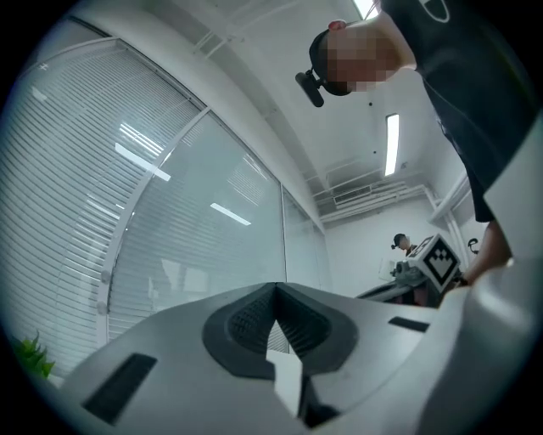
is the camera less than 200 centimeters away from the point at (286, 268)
Yep.

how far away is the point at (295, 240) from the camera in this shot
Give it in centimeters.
Approx. 145 centimeters.

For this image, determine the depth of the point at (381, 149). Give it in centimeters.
Approx. 202 centimeters.

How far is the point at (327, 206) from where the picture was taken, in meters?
Approx. 3.37 meters.

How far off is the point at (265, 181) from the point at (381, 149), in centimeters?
Approx. 272 centimeters.

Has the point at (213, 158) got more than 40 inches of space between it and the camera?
Nope.

